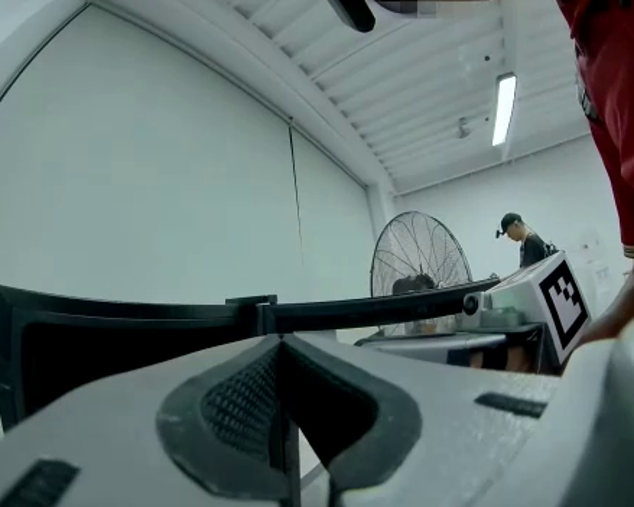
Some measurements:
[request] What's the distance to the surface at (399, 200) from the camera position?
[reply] 388.4 centimetres
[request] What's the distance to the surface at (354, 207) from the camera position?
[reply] 280.2 centimetres
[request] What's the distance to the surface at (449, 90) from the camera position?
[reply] 200.5 centimetres
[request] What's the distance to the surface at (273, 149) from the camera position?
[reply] 156.7 centimetres
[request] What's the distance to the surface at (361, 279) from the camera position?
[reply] 253.3 centimetres
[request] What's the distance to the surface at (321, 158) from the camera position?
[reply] 229.0 centimetres
